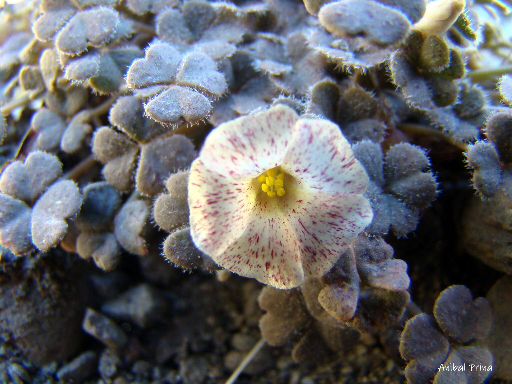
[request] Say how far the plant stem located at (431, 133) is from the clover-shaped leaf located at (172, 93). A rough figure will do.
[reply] 4 cm
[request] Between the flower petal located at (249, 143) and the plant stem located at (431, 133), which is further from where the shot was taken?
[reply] the plant stem
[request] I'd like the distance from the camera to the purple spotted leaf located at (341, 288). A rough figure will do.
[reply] 5 cm
